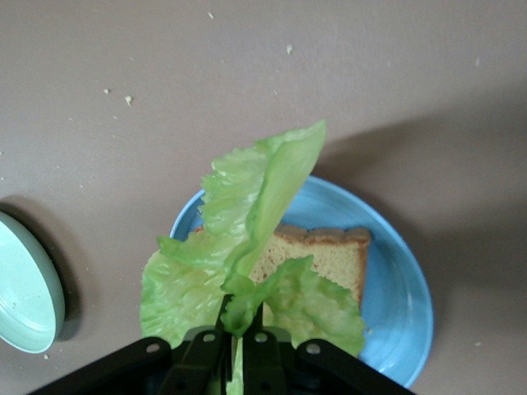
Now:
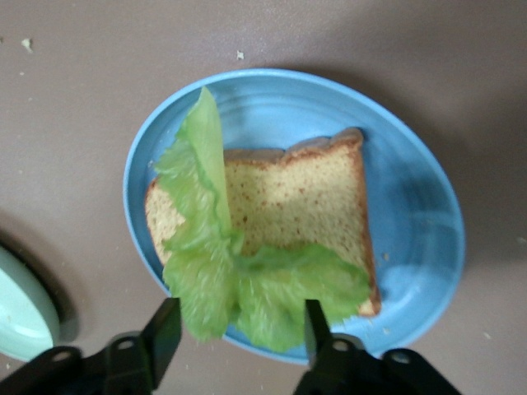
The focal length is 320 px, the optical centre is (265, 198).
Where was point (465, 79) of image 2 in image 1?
[451, 216]
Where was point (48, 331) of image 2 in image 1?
[55, 326]
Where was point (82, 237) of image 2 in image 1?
[115, 251]
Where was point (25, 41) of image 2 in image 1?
[128, 97]
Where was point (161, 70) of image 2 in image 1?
[228, 147]
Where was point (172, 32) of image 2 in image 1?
[245, 124]
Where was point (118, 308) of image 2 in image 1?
[123, 320]
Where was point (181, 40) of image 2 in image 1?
[250, 132]
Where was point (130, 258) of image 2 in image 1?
hidden
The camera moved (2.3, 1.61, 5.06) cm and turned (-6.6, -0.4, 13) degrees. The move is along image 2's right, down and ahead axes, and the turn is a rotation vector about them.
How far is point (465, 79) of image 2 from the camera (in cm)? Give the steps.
Same point in image 1: (451, 216)
Lens distortion: small
Corrected for the turn = (451, 216) rotated by (6.6, 0.4, -13) degrees = (451, 136)
Parallax in y = 136 − 79 = 57 px
Pixels from centre = 136 − 198 = -62 px
Depth = (focal length × move down − pixels from centre × move ahead) ÷ parallax = (320 × 1.61 − (-62) × 5.06) ÷ 57 = (515.2 − (-313.72)) ÷ 57 = 828.92 ÷ 57 = 14.5 cm
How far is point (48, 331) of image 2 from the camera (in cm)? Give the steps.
Same point in image 1: (55, 326)
Lens distortion: small
Corrected for the turn = (55, 326) rotated by (6.6, 0.4, -13) degrees = (96, 326)
Parallax in x = 96 − 48 = 48 px
Pixels from centre = 96 − 265 = -169 px
Depth = (focal length × move right − pixels from centre × move ahead) ÷ parallax = (320 × 2.3 − (-169) × 5.06) ÷ 48 = (736 − (-855.14)) ÷ 48 = 1591.14 ÷ 48 = 33.1 cm
